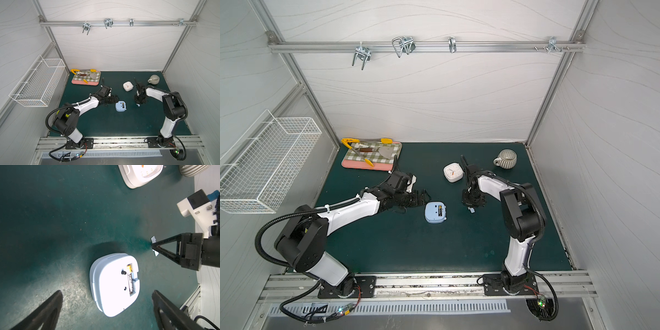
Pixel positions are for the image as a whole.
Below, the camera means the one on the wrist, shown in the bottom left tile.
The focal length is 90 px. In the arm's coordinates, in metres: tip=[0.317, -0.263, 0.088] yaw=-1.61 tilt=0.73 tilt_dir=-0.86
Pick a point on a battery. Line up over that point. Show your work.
Battery: pixel (130, 279)
Going straight down, the gripper lands at: (83, 276)
Offset right in the image ≈ 0.077 m
Offset up in the image ≈ -0.009 m
Image right, in the arm's axes = (cos(yaw), sin(yaw)) = (cos(-1.61), sin(-1.61)) = (-0.039, -0.999)
Image up, in the arm's axes = (-sin(yaw), cos(yaw)) = (0.999, -0.039)
Move = offset right * image right + offset up * image up = 0.077 * (-0.039, -0.999) + (-0.009) * (0.999, -0.039) = (-0.012, -0.077) m
New position = tip + move = (0.317, -0.263) + (-0.012, -0.077) = (0.305, -0.340) m
Distance to move = sqrt((-0.012)^2 + (-0.077)^2) = 0.078 m
Lined up before moving (within 0.02 m)? 0.078 >= 0.02, so no
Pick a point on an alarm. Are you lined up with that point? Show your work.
Alarm: pixel (109, 293)
Going straight down, the gripper lands at: (83, 276)
Offset right in the image ≈ 0.029 m
Offset up in the image ≈ -0.020 m
Image right, in the arm's axes = (cos(yaw), sin(yaw)) = (cos(-1.61), sin(-1.61)) = (-0.039, -0.999)
Image up, in the arm's axes = (-sin(yaw), cos(yaw)) = (0.999, -0.039)
Move = offset right * image right + offset up * image up = 0.029 * (-0.039, -0.999) + (-0.020) * (0.999, -0.039) = (-0.021, -0.028) m
New position = tip + move = (0.317, -0.263) + (-0.021, -0.028) = (0.296, -0.291) m
Distance to move = sqrt((-0.021)^2 + (-0.028)^2) = 0.035 m
Lined up (within 0.02 m)? 0.035 >= 0.02, so no
